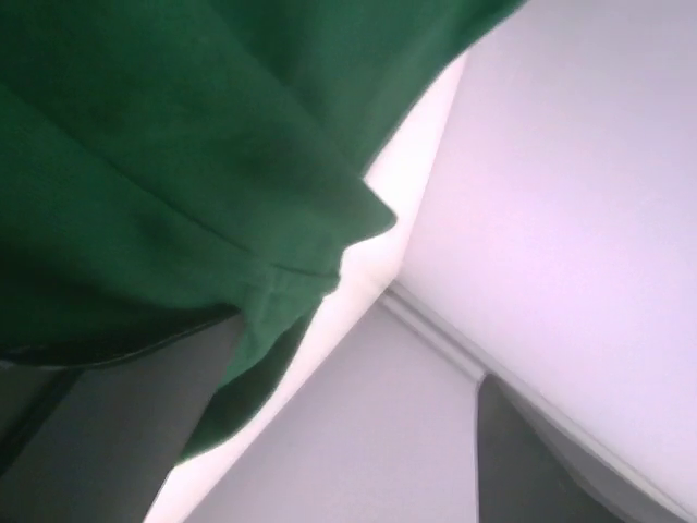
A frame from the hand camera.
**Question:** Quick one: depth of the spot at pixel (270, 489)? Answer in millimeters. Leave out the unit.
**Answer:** 446

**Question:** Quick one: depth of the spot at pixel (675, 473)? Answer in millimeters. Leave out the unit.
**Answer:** 445

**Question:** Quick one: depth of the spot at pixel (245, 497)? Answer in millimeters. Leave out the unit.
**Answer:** 436

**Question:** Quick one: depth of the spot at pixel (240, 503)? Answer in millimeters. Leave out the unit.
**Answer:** 432

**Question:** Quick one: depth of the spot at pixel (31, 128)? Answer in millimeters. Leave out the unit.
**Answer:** 64

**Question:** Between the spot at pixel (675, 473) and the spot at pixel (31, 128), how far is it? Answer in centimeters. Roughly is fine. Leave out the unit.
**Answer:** 62

